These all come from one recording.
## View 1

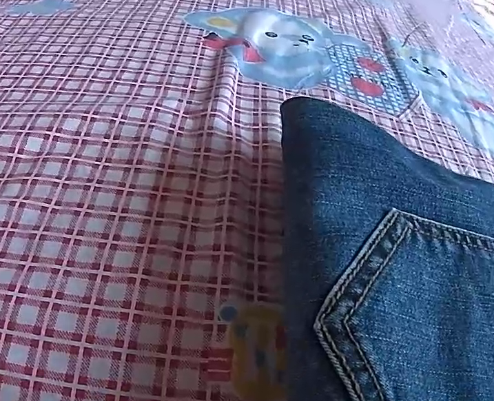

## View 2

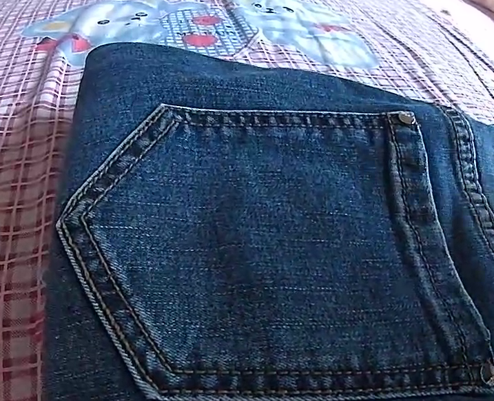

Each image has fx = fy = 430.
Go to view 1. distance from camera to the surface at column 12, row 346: 131 mm.
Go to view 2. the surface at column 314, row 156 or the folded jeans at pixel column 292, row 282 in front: The folded jeans at pixel column 292, row 282.
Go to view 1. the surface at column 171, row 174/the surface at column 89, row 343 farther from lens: The surface at column 171, row 174.
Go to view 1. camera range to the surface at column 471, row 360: 121 mm.
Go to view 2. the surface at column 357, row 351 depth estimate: 114 mm.
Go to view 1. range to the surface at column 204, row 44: 302 mm.
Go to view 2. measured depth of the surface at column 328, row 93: 187 mm.
